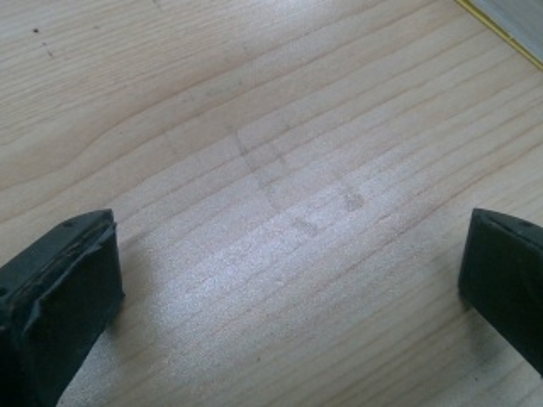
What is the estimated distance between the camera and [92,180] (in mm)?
109

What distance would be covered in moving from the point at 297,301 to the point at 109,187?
0.06 meters

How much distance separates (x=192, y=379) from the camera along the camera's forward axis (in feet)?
0.30

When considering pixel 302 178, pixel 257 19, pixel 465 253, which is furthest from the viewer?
pixel 257 19

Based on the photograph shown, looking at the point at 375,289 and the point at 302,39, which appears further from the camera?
the point at 302,39

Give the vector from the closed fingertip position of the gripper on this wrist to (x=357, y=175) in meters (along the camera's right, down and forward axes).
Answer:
(0.023, -0.016, 0.000)

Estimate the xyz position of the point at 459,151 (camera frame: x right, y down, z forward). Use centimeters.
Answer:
(5.9, -1.6, 11.9)

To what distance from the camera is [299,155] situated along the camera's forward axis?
0.12 meters

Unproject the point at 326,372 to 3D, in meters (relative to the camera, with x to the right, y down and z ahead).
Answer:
(0.014, 0.043, 0.093)

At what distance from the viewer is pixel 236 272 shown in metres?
0.10

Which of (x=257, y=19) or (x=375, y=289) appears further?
(x=257, y=19)

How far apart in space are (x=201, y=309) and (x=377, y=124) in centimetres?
7.9

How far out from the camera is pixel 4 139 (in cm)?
11.2

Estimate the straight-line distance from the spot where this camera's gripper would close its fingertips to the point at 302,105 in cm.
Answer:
4.1

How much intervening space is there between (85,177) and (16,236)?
0.03 meters

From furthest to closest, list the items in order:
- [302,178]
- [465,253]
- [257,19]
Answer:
[257,19] > [302,178] > [465,253]

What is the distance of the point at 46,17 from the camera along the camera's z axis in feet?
0.43

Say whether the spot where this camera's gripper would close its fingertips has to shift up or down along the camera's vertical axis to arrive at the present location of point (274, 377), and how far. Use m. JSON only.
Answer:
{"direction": "down", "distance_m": 0.036}

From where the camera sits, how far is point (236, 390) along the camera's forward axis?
0.09 meters

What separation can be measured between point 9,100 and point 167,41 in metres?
0.06

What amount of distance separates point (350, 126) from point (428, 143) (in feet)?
0.08

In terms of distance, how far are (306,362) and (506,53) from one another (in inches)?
4.97

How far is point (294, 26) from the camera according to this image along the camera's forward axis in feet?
0.44

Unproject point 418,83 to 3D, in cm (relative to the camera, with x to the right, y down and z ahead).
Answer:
(5.0, -4.1, 12.8)

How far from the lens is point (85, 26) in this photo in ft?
0.43

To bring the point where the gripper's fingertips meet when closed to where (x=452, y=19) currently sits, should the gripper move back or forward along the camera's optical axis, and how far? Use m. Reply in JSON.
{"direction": "forward", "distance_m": 0.025}
